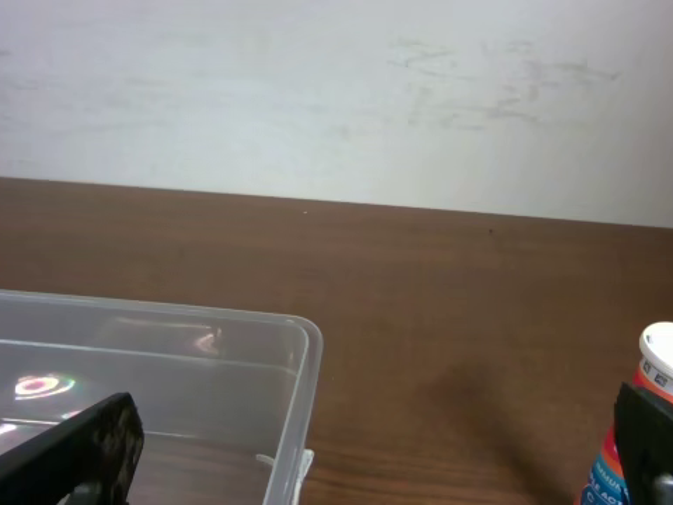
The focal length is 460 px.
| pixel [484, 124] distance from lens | 55.8 centimeters |
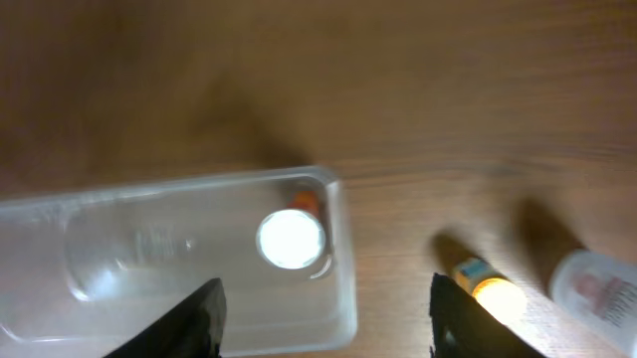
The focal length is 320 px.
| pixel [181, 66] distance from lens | 32.0 centimeters |
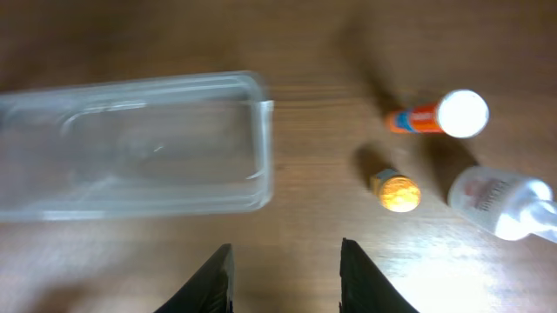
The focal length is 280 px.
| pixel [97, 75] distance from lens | 38.5 centimeters |
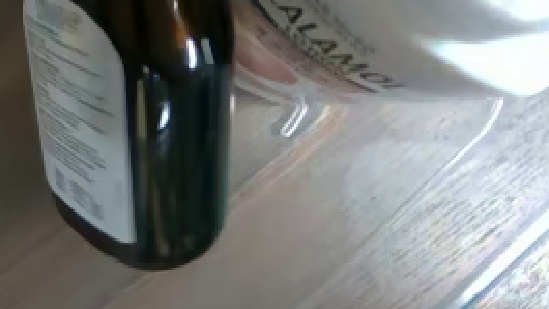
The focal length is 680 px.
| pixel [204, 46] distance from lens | 12.1 centimeters |
